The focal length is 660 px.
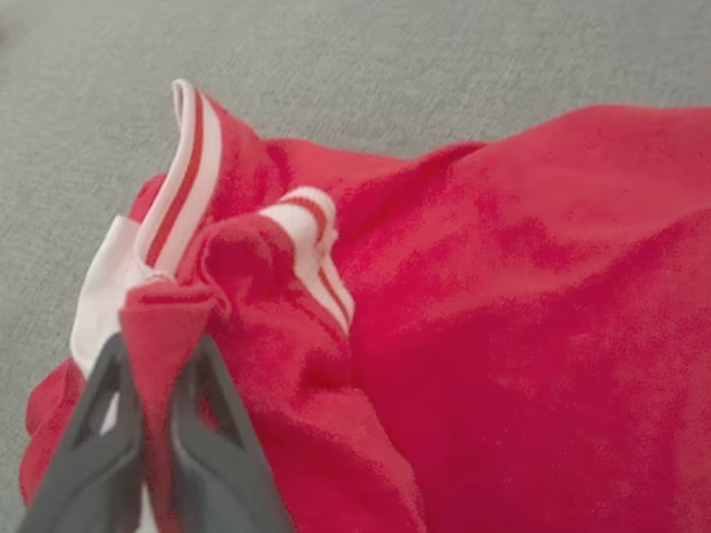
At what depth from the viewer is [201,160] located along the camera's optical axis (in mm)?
180

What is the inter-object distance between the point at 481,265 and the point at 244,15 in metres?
0.20

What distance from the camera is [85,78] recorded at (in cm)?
32.0

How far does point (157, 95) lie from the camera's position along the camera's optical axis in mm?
286

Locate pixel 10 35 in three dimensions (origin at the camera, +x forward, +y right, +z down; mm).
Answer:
(399, -218, -151)

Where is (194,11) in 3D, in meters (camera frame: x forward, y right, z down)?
(0.335, -0.080, -0.129)

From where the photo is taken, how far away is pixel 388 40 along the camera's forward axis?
10.55 inches

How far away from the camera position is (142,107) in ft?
0.93

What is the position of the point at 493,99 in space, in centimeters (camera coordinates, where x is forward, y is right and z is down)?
(23.1, 4.1, -5.2)

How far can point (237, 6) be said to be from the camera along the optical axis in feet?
1.07

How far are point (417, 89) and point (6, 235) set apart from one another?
0.559 ft

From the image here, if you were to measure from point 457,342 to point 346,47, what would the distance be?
155 mm

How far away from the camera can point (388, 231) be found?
0.18 metres

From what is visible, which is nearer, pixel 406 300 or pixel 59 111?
pixel 406 300

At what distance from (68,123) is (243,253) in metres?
0.21

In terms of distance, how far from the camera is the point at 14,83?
0.34m

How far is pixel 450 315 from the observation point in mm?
158

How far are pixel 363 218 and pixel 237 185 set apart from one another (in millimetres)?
36

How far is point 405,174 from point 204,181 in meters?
0.05
